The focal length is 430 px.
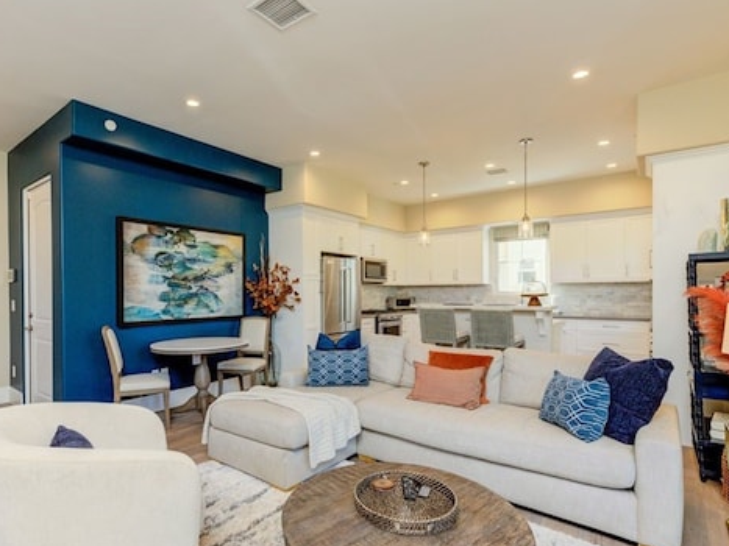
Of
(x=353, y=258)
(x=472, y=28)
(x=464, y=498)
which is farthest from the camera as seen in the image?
(x=353, y=258)

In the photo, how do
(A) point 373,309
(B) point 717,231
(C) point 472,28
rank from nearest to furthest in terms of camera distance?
(C) point 472,28, (B) point 717,231, (A) point 373,309

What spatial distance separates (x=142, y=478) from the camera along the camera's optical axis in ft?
4.57

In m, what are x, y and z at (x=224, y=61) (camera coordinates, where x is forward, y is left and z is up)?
(3.04, 1.01, 1.50)

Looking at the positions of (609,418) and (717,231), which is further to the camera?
(717,231)

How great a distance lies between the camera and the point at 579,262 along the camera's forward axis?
22.3ft

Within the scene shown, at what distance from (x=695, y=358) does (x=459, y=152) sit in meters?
3.10

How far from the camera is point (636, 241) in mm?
6431

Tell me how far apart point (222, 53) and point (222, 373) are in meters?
3.14

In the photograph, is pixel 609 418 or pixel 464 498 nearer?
pixel 464 498

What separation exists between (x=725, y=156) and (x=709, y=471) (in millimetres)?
2280

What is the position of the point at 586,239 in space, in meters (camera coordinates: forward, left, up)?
(6.78, -3.18, 0.47)

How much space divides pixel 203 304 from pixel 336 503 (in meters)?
3.63

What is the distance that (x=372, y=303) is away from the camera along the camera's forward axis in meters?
7.77

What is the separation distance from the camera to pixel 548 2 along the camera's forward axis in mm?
2648

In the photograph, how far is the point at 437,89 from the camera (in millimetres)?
3672

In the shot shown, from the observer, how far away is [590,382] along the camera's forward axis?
103 inches

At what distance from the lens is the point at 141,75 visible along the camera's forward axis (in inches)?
124

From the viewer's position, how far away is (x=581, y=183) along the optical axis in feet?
22.3

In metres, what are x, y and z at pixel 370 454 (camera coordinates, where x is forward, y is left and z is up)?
(3.11, -0.03, -1.31)

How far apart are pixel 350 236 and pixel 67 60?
4.16 m

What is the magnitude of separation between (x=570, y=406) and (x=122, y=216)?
13.6 ft
